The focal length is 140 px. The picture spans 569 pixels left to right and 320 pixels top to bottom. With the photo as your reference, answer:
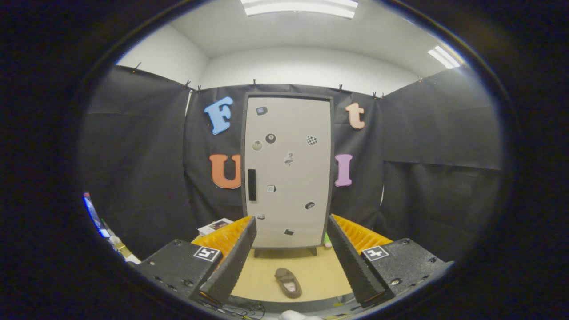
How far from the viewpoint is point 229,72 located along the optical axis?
1.216 meters

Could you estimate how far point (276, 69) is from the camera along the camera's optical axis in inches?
47.92

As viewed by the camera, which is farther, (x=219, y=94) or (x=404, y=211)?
(x=219, y=94)

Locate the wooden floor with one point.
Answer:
(320, 271)

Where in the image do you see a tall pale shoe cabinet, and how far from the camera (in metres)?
[288, 171], 0.589 metres

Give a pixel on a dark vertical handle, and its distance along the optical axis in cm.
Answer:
(252, 184), 57.2 cm

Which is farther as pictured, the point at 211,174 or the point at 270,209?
the point at 211,174

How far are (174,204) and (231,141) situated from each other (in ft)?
2.685

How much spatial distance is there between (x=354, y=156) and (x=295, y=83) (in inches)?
38.19

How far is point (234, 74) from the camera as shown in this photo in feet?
3.984

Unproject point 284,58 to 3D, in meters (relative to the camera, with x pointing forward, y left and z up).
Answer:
(1.222, 0.045, 1.353)

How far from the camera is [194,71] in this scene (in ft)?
3.345

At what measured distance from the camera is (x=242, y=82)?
1206 mm

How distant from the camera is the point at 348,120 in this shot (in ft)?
3.881

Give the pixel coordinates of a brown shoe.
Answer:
[288,282]

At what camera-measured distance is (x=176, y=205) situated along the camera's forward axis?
0.869 m

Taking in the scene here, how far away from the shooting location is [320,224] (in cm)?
62.1

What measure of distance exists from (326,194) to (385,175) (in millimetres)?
813

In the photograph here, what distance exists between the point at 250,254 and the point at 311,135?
850 millimetres

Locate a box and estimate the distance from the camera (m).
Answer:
[215,226], 0.781 m

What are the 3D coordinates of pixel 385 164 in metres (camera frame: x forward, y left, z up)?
(1.064, -0.858, -0.031)
